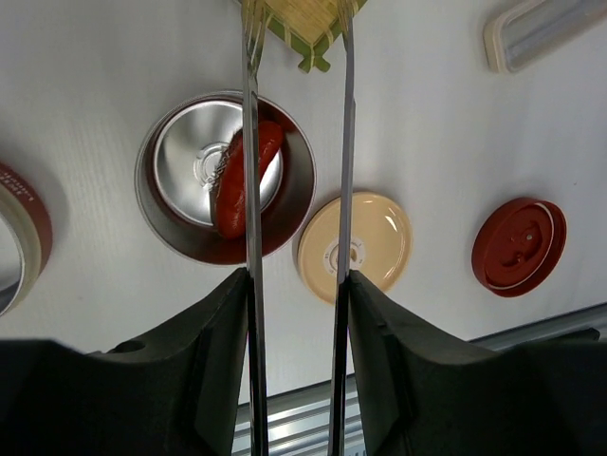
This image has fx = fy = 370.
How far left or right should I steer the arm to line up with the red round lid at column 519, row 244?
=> Right: 24.6 cm
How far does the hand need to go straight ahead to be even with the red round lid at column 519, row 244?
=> 18.1 cm
